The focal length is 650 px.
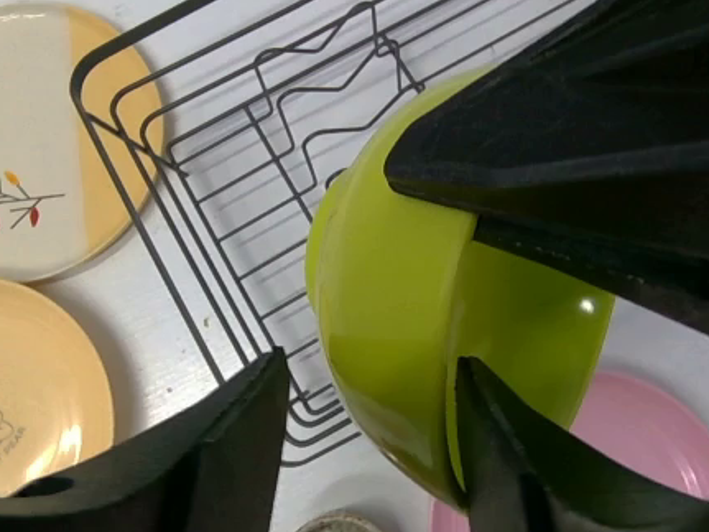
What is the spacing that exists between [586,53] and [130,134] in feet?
1.38

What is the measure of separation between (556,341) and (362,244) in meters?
0.10

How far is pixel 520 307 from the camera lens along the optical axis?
0.674 feet

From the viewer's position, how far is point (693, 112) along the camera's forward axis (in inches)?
3.17

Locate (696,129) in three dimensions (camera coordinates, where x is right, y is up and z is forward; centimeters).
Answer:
(4.3, 1.7, 7.9)

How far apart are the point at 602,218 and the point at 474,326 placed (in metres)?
0.13

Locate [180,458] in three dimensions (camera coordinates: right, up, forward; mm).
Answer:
(-23, -26, 86)

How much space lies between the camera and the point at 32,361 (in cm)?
44.0

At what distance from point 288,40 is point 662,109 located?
0.43 m

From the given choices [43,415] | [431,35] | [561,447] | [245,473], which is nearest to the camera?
[561,447]

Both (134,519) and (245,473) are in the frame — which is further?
(245,473)

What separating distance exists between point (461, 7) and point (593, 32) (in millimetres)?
409

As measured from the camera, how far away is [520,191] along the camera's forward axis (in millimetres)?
91

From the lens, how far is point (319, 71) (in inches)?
18.57

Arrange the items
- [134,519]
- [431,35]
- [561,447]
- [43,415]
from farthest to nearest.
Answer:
[431,35] → [43,415] → [561,447] → [134,519]

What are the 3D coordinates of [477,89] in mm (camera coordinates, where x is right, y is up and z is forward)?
(21, 30, 111)

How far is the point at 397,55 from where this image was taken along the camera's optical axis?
0.47 meters

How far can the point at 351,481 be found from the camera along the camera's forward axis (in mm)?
418

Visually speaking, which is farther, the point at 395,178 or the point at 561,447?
the point at 395,178

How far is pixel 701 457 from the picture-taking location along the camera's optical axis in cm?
39.2

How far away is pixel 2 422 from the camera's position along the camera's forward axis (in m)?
0.43

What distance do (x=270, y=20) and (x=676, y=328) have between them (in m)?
0.35
